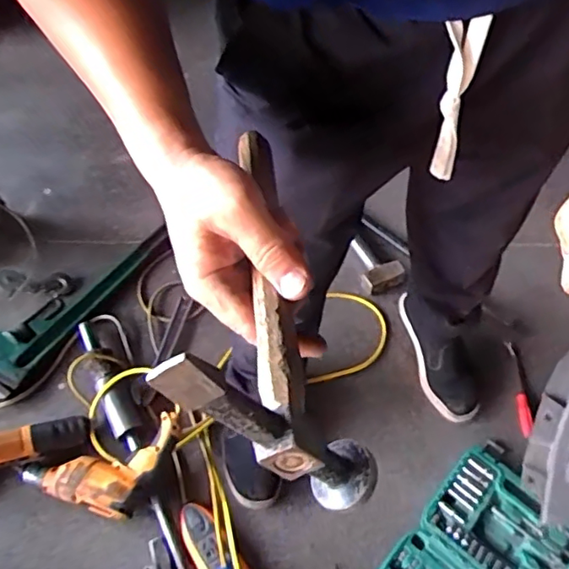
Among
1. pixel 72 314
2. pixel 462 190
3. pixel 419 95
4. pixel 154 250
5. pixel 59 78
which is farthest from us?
pixel 59 78

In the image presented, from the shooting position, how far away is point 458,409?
111.6cm

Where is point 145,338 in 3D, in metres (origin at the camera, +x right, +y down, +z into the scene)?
(-0.296, 0.114, 1.195)

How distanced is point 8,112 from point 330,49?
149.5cm

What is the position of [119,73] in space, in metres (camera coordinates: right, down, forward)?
(-0.111, -0.142, 0.377)

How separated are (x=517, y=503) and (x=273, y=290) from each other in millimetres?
898

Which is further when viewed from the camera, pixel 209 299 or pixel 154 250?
pixel 154 250

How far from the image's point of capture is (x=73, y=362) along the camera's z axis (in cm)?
113.5

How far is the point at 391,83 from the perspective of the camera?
0.473 m

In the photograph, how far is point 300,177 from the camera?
531mm

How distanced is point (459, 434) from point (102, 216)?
979 millimetres

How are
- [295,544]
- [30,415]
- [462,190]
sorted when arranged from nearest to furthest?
[462,190] < [295,544] < [30,415]

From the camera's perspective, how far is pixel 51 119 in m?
1.674

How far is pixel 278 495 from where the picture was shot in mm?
982

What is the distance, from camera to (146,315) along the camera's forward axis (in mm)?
1236

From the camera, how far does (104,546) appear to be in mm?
965

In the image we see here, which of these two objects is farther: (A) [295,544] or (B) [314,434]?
(B) [314,434]

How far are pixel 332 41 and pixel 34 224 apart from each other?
109.0 cm

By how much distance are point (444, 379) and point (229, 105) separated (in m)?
0.799

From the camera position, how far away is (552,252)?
140.8 cm

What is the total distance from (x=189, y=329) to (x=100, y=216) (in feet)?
1.383

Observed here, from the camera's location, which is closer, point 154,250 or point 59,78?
point 154,250

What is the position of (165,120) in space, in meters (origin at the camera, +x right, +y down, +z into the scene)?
(-0.079, -0.108, 0.370)
